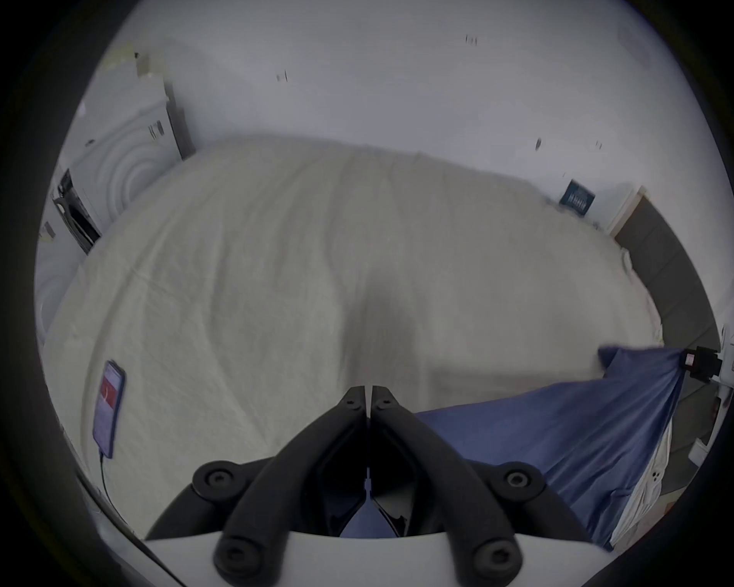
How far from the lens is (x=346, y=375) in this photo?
235 mm

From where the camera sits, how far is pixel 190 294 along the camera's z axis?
27.0 centimetres

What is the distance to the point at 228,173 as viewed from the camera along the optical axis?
488 millimetres

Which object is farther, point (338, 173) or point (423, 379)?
point (338, 173)

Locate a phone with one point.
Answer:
(106, 402)

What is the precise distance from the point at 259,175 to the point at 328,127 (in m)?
0.412

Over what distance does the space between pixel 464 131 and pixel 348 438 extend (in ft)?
2.904

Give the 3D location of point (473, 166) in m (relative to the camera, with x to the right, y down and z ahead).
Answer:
(0.405, -0.486, 0.679)

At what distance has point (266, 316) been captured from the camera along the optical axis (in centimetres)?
26.6

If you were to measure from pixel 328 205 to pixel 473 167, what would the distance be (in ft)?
2.100

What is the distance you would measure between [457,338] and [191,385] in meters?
0.356

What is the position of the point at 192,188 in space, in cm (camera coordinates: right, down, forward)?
(-49.5, -29.7, 44.2)

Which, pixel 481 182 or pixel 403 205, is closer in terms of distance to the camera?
pixel 403 205

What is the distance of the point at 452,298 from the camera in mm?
302

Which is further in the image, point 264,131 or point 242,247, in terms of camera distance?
point 264,131

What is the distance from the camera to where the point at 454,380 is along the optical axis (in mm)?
238

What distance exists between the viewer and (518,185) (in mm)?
603

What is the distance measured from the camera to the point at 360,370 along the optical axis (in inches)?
9.44
